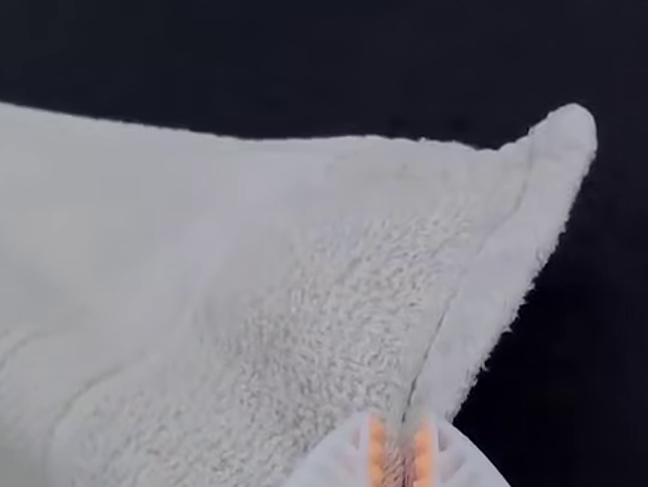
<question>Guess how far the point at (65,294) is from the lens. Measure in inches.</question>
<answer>9</answer>
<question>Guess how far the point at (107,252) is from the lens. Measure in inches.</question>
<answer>9</answer>
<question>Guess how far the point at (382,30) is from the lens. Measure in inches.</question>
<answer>10</answer>
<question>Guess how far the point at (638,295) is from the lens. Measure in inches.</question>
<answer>7</answer>
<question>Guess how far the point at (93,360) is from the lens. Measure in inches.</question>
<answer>8</answer>
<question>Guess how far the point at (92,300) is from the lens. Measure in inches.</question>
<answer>8</answer>
